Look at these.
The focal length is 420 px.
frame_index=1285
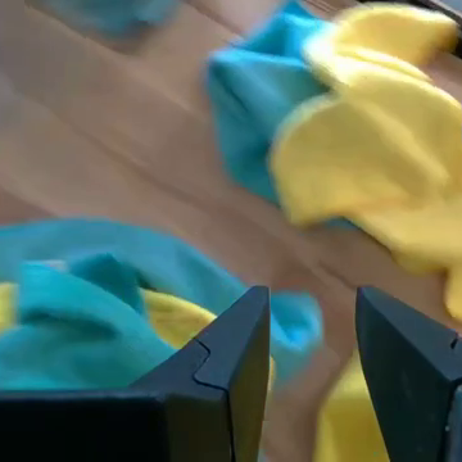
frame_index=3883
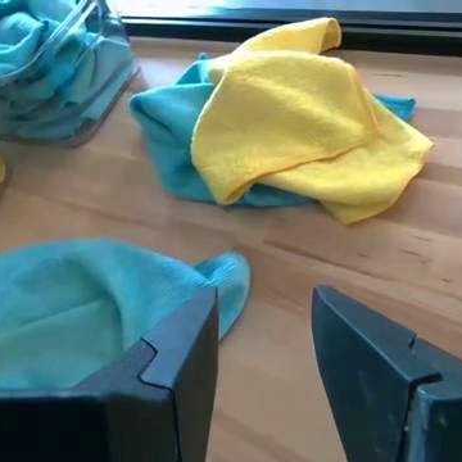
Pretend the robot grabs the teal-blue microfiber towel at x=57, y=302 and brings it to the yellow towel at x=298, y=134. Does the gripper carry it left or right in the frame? right
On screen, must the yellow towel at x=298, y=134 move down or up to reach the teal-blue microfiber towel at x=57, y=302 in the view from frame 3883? down
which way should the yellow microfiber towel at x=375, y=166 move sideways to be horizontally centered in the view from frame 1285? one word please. left
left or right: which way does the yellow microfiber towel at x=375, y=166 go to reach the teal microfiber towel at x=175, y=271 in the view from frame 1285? left
